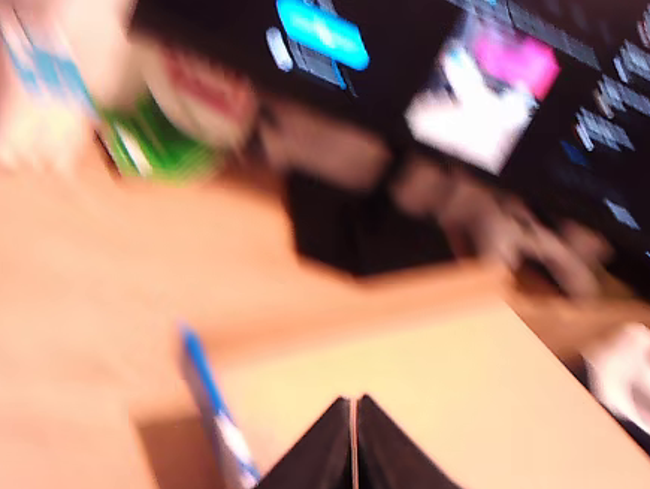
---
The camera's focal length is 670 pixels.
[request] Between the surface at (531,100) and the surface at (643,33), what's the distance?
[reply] 9.6 centimetres
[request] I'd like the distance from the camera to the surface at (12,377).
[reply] 32.3 centimetres
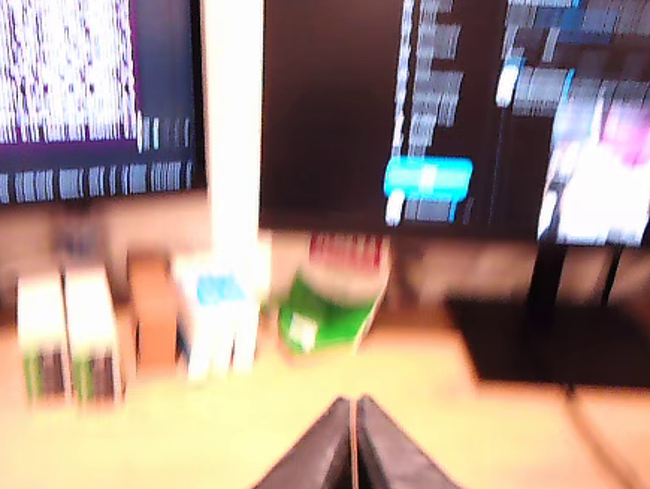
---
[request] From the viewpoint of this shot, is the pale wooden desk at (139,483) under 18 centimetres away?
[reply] nope
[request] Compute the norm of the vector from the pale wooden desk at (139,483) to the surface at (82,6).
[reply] 33.1 centimetres
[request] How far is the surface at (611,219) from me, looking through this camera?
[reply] 53.3 centimetres
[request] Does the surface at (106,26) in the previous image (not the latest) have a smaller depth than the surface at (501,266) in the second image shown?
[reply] yep
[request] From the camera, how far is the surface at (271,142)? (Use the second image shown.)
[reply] 51.7 centimetres
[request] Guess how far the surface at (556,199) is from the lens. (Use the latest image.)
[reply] 52.8 centimetres
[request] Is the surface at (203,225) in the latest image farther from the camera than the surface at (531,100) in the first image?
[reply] yep
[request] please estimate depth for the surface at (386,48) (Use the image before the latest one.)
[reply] 50.3 centimetres
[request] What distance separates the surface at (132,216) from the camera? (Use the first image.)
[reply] 47.9 centimetres
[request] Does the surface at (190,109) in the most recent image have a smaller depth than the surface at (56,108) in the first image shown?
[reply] nope
